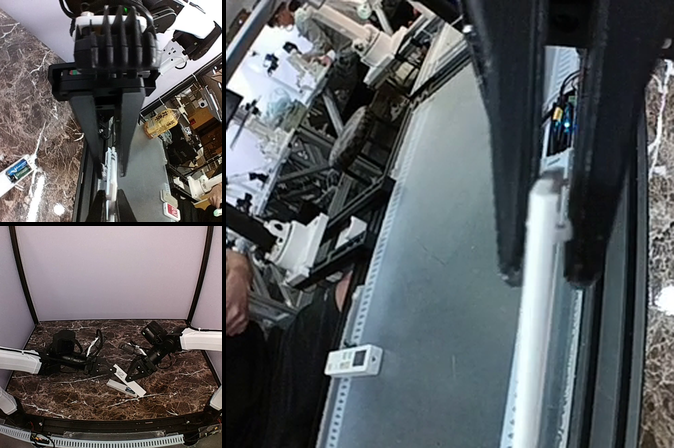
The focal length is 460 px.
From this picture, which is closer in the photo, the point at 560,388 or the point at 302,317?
the point at 560,388

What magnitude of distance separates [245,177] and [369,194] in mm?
2947

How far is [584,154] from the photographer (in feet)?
0.227

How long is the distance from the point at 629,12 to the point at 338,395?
66.6 cm

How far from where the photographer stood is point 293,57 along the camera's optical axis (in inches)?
137.00

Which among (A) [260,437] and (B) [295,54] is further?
(B) [295,54]

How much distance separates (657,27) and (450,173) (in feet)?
1.905

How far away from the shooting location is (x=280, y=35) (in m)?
3.441

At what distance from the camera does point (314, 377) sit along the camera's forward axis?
770 millimetres

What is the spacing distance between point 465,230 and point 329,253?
465 mm

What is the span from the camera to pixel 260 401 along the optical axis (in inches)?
36.68

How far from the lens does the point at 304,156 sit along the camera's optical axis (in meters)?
3.460

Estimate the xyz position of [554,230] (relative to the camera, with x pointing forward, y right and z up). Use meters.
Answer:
(0.069, 0.016, -0.001)

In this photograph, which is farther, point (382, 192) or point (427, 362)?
point (382, 192)

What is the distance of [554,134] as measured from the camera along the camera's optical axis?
1.540 ft

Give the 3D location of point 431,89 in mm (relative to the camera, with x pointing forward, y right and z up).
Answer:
(912, -41, 271)

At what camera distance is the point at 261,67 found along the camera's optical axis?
11.200 ft

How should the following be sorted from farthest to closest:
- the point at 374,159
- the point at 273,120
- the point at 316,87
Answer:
the point at 316,87, the point at 273,120, the point at 374,159

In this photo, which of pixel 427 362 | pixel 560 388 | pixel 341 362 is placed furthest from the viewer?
pixel 341 362

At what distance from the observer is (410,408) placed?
0.470 m

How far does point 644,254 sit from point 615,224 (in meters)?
0.044

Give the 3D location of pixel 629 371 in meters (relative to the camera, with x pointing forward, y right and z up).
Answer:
(0.279, 0.118, -0.098)

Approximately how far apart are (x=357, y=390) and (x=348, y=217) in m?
0.403
